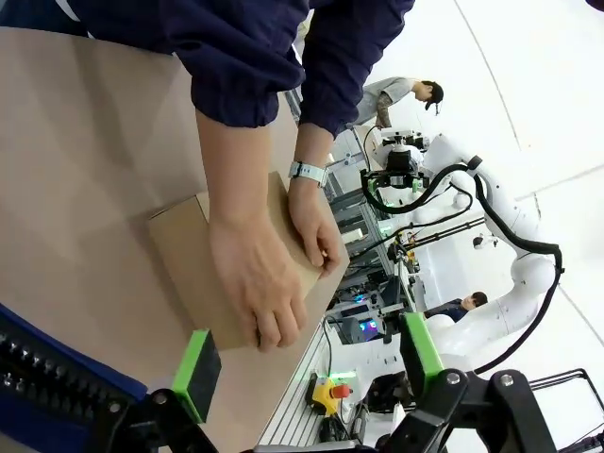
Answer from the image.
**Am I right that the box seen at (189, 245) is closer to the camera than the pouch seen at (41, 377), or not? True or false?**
False

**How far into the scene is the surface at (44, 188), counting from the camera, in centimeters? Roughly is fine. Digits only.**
26

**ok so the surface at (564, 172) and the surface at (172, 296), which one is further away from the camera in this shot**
surface at (564, 172)

